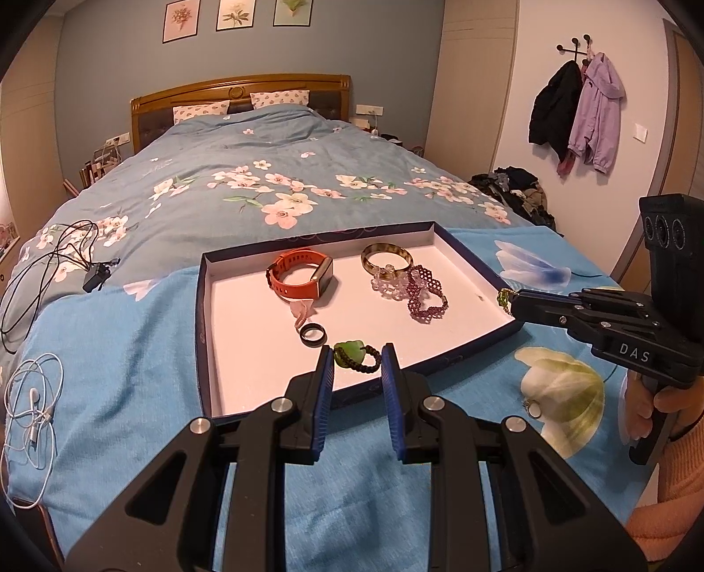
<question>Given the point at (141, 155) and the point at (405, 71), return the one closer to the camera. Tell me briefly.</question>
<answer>I'd say the point at (141, 155).</answer>
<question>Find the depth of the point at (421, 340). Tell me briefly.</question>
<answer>About 23.9 cm from the camera.</answer>
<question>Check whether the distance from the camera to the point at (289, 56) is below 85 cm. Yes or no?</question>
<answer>No</answer>
